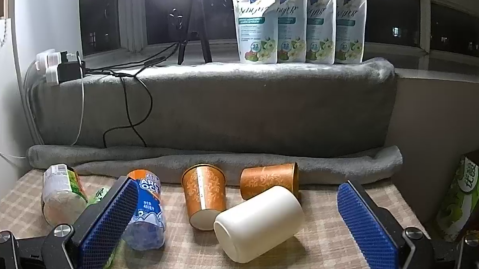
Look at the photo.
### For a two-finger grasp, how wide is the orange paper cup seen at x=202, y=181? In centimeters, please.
The physical width of the orange paper cup seen at x=202, y=181 comes out to 5.6 cm.

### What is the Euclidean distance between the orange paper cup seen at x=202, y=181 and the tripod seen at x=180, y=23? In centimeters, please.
From the orange paper cup seen at x=202, y=181 to the tripod seen at x=180, y=23 it is 31.0 cm.

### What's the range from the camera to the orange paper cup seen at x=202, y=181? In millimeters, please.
From where the picture was taken, the orange paper cup seen at x=202, y=181 is about 333 mm away.

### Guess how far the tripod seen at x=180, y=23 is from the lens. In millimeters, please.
The camera is separated from the tripod seen at x=180, y=23 by 457 mm.

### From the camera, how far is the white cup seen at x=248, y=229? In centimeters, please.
The distance between the lens and the white cup seen at x=248, y=229 is 24.3 cm.

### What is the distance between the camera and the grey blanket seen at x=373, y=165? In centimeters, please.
Looking through the camera, the grey blanket seen at x=373, y=165 is about 36.8 cm away.

